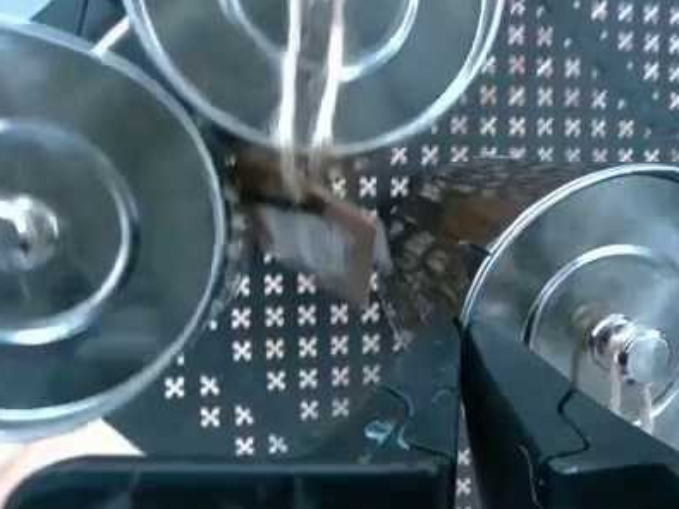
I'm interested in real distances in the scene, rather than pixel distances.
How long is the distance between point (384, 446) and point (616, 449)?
0.03 metres

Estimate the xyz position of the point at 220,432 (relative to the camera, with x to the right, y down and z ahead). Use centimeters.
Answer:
(-4.1, 6.3, 20.1)

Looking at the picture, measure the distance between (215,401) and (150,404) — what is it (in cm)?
2.2

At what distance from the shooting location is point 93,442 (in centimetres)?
33.4

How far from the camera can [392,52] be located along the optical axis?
11.4cm

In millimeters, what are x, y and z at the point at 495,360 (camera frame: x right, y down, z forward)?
(24, 16, 82)

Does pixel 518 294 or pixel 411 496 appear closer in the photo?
pixel 411 496

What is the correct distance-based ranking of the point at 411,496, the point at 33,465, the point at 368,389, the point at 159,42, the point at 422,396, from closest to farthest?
1. the point at 411,496
2. the point at 422,396
3. the point at 159,42
4. the point at 368,389
5. the point at 33,465

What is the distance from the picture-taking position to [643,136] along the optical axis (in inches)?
8.37

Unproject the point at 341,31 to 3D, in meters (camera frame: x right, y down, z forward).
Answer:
(0.001, -0.045, 0.112)

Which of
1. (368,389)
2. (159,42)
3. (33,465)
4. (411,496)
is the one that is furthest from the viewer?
(33,465)

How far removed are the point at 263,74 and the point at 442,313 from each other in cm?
6.0

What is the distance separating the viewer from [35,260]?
11.3 cm

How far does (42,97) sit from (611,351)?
0.406 feet

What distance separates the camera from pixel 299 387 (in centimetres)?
20.3

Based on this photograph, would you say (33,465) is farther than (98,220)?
Yes

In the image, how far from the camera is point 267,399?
202mm

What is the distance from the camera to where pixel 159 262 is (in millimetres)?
114

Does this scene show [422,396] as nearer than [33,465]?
Yes

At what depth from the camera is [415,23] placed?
115mm

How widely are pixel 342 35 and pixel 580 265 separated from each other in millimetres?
68

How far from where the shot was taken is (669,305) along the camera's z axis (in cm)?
11.9
